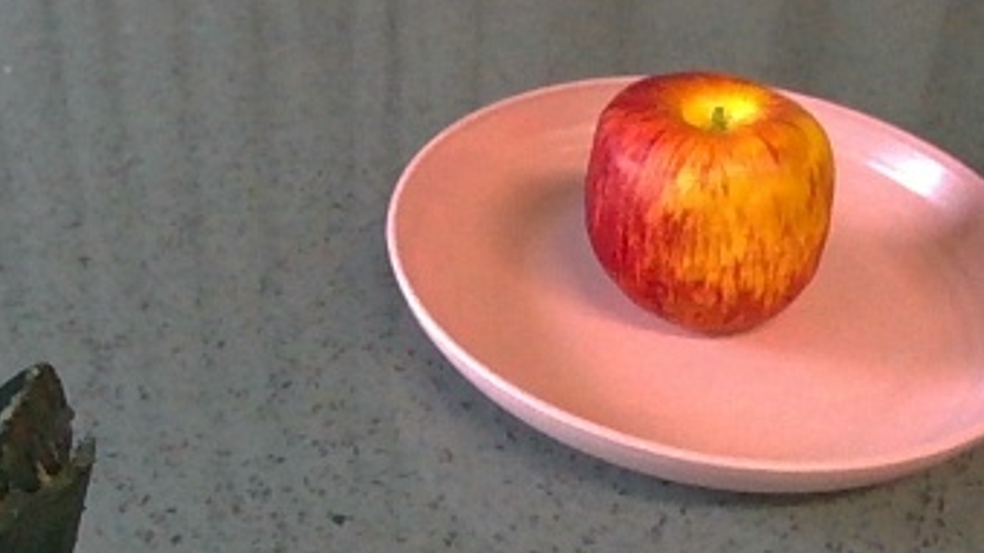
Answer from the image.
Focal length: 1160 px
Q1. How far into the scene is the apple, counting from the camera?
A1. 12.0 inches.

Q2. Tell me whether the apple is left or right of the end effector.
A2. Right.

